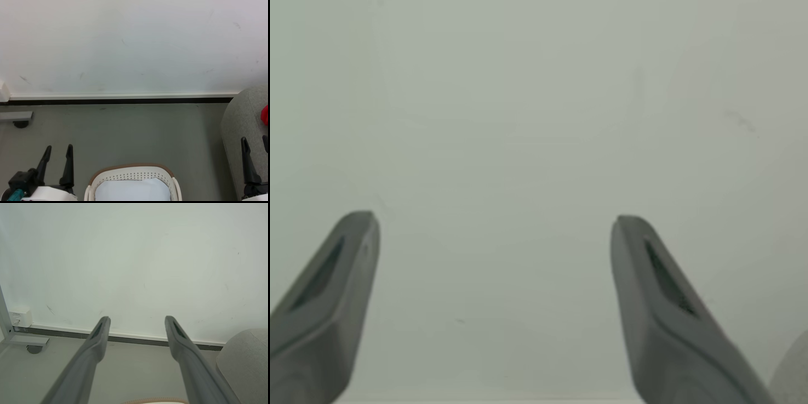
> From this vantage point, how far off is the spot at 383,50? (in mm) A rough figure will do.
657 mm.
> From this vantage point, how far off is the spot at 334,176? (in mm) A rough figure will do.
719 mm.
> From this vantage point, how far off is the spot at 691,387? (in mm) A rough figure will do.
76 mm.
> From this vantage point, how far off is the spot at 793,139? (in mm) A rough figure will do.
643 mm.
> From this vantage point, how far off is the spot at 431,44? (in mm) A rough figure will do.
649 mm.
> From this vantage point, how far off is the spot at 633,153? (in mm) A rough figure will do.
668 mm.
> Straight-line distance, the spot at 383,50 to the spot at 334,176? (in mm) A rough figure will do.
171 mm.
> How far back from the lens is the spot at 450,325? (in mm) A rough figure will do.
777 mm.
